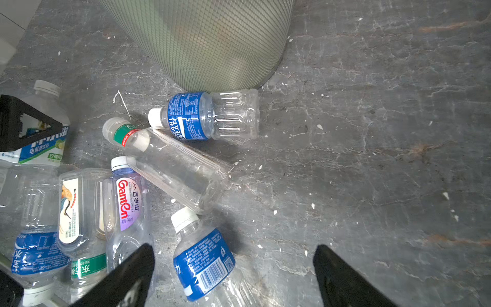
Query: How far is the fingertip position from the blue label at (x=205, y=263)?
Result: 11.4 cm
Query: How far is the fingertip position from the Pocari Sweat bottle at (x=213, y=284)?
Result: 11.8 cm
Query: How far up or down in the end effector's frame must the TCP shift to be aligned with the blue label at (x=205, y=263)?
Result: down by 9.6 cm
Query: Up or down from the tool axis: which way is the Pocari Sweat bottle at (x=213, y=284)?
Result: down
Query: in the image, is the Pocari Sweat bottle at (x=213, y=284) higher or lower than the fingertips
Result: lower
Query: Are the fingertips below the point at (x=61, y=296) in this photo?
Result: no
